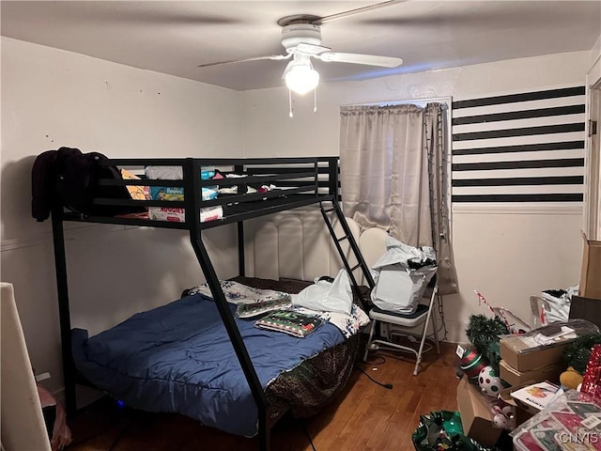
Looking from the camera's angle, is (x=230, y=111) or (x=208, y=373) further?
(x=230, y=111)

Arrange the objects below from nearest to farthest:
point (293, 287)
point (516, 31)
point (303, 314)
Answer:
1. point (516, 31)
2. point (303, 314)
3. point (293, 287)

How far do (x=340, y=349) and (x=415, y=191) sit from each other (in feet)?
4.58

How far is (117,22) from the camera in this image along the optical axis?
2.18 meters

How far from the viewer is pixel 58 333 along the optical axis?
2.78m

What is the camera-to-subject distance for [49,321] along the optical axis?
273cm

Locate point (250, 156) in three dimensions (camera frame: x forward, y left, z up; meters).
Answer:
(4.39, 0.50, 0.69)

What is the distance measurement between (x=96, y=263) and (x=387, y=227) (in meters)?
2.24

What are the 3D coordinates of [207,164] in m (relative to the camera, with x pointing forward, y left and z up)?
(2.20, 0.47, 0.30)

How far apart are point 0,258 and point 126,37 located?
142 cm

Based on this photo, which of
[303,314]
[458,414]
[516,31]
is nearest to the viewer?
[458,414]

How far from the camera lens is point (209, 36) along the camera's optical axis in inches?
95.3

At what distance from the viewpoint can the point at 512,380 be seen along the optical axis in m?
1.83

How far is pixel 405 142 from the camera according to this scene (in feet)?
11.5

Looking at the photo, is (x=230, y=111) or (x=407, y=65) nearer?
(x=407, y=65)

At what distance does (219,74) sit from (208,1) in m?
1.65

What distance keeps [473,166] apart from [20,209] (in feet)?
10.2

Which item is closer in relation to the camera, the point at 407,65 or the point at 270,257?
the point at 407,65

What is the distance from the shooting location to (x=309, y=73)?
7.27 ft

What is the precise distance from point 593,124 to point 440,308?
1.72m

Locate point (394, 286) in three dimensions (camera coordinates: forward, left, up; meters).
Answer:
(3.25, -0.69, -0.45)

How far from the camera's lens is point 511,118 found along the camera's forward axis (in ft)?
10.7

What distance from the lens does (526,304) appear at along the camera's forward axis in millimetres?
3385
